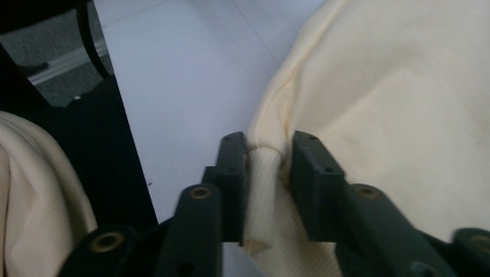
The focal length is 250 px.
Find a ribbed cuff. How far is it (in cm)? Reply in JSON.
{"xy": [264, 156], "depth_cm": 8.8}
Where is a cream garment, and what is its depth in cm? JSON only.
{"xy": [46, 215], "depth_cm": 16.3}
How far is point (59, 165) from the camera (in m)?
0.216
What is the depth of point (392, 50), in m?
0.129
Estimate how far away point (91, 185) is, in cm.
24.0
